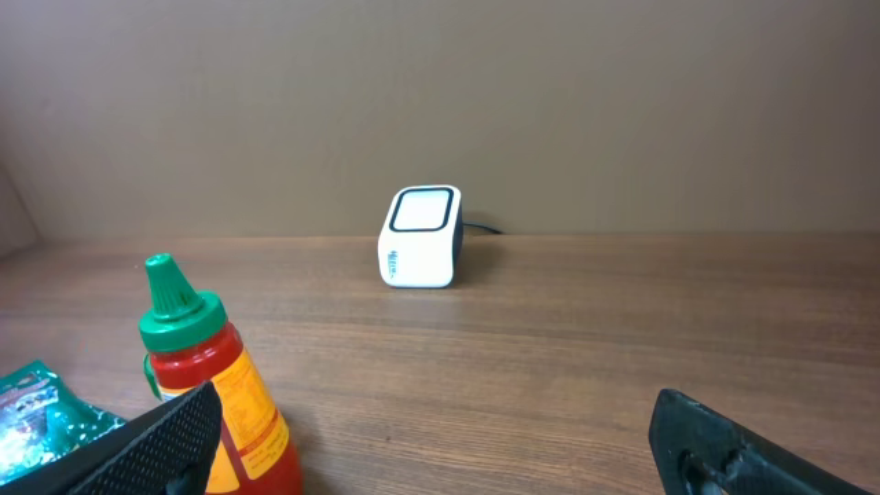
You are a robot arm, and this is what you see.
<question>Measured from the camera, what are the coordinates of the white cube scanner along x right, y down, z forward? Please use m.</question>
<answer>(-0.015, -0.020, 0.520)</answer>
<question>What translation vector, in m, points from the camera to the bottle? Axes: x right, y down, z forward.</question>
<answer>(-0.118, 0.053, 0.220)</answer>
